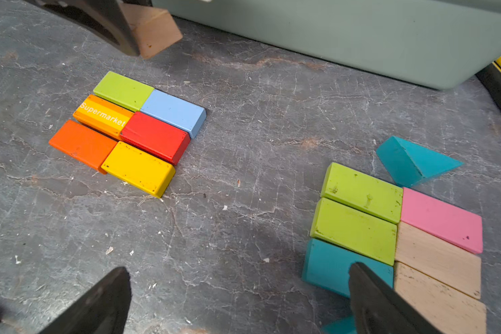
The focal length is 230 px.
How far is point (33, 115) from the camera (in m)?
0.246
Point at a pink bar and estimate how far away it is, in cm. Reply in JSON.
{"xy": [440, 220], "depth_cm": 18.0}
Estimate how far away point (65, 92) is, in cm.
25.9
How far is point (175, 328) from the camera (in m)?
0.164
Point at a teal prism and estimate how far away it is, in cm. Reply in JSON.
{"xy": [329, 265], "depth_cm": 16.8}
